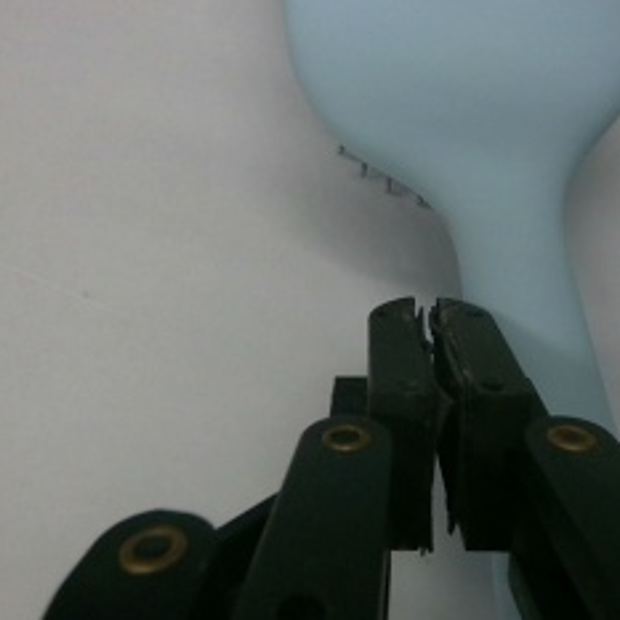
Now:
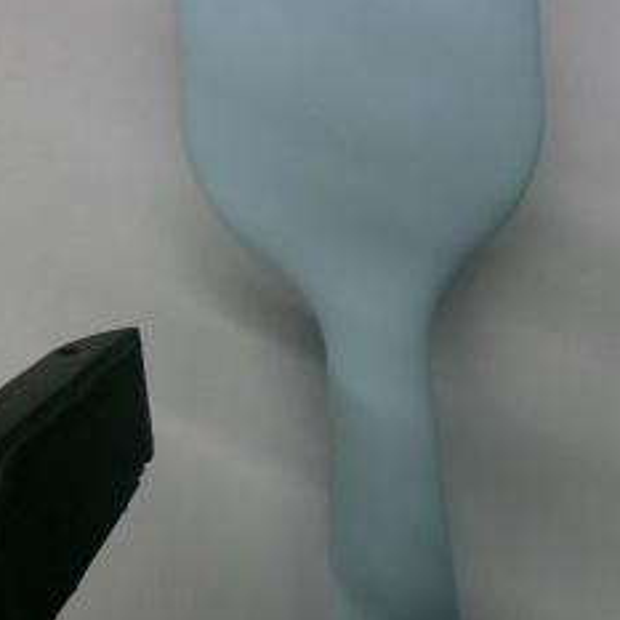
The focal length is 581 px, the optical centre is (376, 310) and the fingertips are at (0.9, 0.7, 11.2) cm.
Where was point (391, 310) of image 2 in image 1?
[520, 193]
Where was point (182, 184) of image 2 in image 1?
[286, 144]
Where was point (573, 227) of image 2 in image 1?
out of view
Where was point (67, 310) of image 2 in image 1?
[182, 277]
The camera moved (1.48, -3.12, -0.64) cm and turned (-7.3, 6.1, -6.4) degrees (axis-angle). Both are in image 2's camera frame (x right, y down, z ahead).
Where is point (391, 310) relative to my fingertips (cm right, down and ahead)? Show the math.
In image 1: (520, 193)
Lens distortion: small
Corrected for the turn = (520, 193) rotated by (7.3, -6.1, 6.4) degrees = (476, 131)
Disparity in y = 131 − 310 = -179 px
Pixels from centre = 131 − 310 = -179 px
Depth = (focal length × move down − pixels from centre × move ahead) ÷ disparity = (581 × (-3.12) − (-179) × (-0.64)) ÷ (-179) = (-1812.72 − 114.56) ÷ (-179) = -1927.28 ÷ (-179) = 10.8 cm
Right of the camera = (x − centre x) × depth ÷ focal length = (391 − 376) × 10.8 ÷ 581 = 0.3 cm
Down from the camera = (y − centre y) × depth ÷ focal length = (310 − 310) × 10.8 ÷ 581 = 0.0 cm
From the fingertips = (right, down, depth) − fingertips = (0.3, 0.0, 10.8) − (0.9, 0.7, 11.2) = (-0.6, -0.7, -0.4) cm
Between the fingers? yes
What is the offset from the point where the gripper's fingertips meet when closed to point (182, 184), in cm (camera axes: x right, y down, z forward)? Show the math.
In image 1: (286, 144)
Lens distortion: small
Corrected for the turn = (286, 144) rotated by (7.3, -6.1, 6.4) degrees = (240, 42)
Disparity in y = 42 − 184 = -142 px
Pixels from centre = 42 − 310 = -268 px
Depth = (focal length × move down − pixels from centre × move ahead) ÷ disparity = (581 × (-3.12) − (-268) × (-0.64)) ÷ (-142) = (-1812.72 − 171.52) ÷ (-142) = -1984.24 ÷ (-142) = 14.0 cm
Right of the camera = (x − centre x) × depth ÷ focal length = (182 − 376) × 14.0 ÷ 581 = -4.7 cm
Down from the camera = (y − centre y) × depth ÷ focal length = (184 − 310) × 14.0 ÷ 581 = -3.0 cm
From the fingertips = (right, down, depth) − fingertips = (-4.7, -3.0, 14.0) − (0.9, 0.7, 11.2) = (-5.6, -3.7, 2.8) cm
Between the fingers? no
